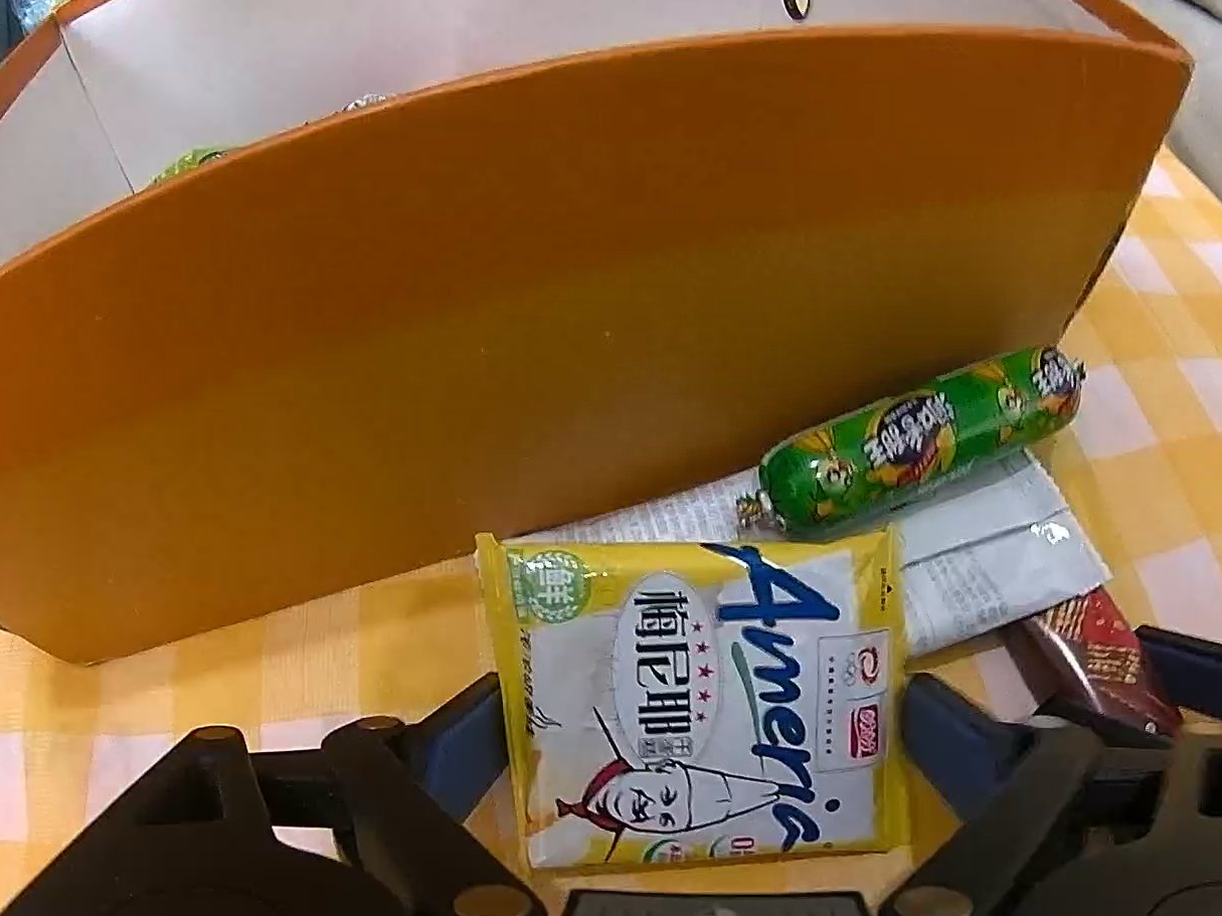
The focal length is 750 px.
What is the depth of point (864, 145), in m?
0.11
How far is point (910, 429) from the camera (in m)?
0.15
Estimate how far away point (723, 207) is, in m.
0.11
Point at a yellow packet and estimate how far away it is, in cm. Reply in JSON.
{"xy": [713, 693], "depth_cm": 13.1}
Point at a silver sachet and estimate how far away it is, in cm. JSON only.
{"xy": [995, 552], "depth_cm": 15.9}
